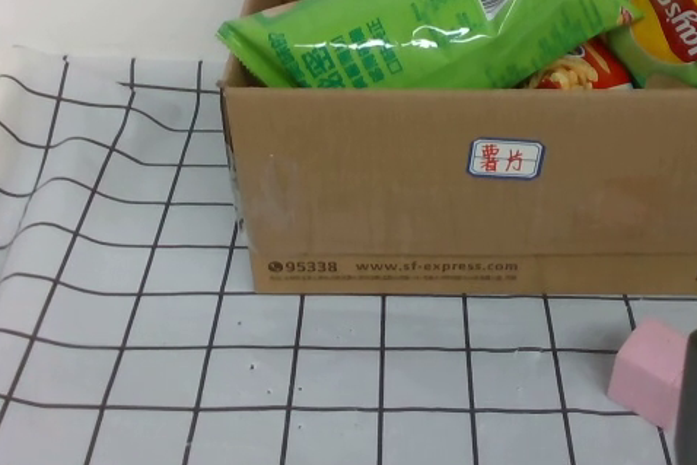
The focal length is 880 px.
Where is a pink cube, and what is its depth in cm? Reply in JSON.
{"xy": [651, 370], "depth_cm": 44.7}
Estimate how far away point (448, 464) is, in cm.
44.4
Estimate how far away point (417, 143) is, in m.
0.449
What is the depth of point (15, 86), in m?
0.620
